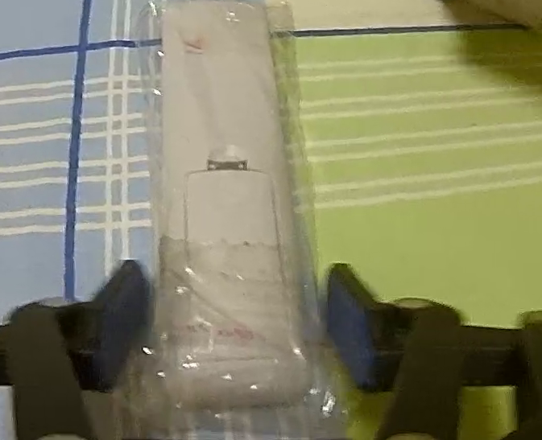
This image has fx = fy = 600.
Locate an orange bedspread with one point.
can't see any orange bedspread
Is a checked tablecloth in the frame? Answer yes or no.
yes
